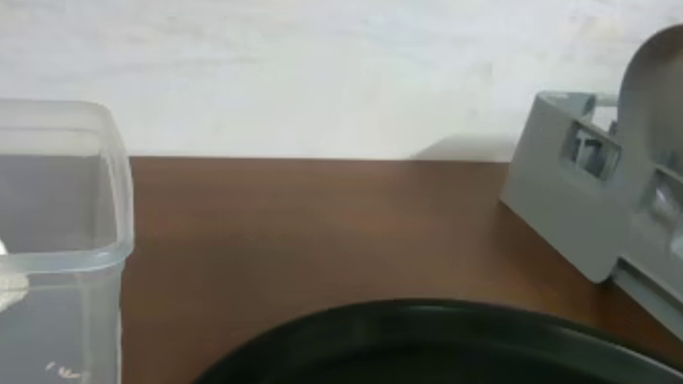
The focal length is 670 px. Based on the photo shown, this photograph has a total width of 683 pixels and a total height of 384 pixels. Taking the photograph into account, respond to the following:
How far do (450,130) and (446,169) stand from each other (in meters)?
0.043

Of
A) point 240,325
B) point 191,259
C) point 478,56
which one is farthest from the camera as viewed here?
point 478,56

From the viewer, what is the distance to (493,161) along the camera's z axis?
0.755 m

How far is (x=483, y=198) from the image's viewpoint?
66.0cm

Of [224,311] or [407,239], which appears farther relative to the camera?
[407,239]

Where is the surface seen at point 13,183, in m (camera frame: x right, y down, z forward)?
(-0.207, -0.005, 0.409)

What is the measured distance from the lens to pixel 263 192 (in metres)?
0.592

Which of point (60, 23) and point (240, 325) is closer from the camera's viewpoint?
point (240, 325)

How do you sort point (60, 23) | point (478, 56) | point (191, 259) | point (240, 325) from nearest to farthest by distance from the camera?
point (240, 325) → point (191, 259) → point (60, 23) → point (478, 56)

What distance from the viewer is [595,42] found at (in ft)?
2.404

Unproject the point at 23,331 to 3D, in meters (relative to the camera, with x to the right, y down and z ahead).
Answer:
(-0.124, 0.054, 0.247)

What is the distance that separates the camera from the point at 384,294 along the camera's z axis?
47.1cm

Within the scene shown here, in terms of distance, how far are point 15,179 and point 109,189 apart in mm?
131

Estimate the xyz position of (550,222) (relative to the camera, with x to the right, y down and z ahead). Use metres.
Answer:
(0.181, 0.028, 0.594)

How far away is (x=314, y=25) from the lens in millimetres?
629

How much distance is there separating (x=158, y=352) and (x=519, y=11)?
1.639 feet

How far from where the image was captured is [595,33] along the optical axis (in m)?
0.729

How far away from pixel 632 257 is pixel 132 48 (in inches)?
17.40

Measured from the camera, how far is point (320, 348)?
0.377 meters

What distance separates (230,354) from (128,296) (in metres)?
0.107

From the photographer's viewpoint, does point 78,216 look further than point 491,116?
No

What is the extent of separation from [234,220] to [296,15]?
0.205m

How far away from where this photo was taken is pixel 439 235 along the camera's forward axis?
570 mm
